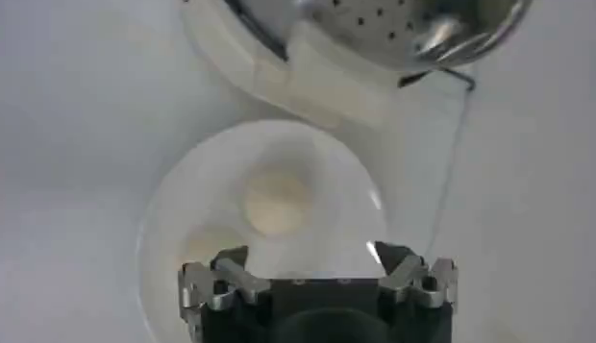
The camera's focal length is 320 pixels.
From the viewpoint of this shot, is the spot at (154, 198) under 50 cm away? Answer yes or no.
Yes
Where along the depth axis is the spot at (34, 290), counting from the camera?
Roughly 29.8 cm from the viewpoint.
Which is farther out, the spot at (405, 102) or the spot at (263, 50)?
I think the spot at (405, 102).
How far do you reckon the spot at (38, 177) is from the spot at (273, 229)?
Roughly 23.7 cm.
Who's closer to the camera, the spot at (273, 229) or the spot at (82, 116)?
The closer one is the spot at (82, 116).
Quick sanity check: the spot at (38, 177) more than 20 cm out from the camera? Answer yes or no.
Yes
